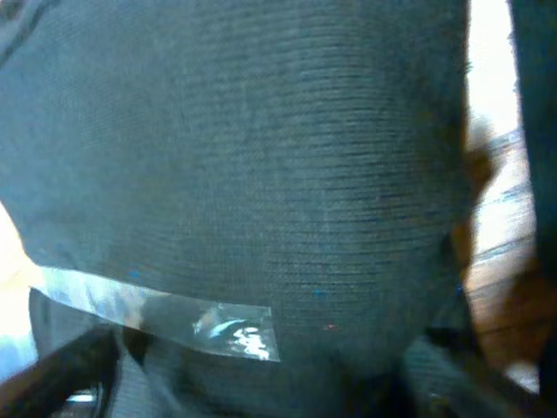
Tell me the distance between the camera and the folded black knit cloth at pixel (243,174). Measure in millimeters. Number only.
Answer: 79
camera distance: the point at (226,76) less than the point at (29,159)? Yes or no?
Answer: Yes
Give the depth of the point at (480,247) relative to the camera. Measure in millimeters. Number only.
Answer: 96
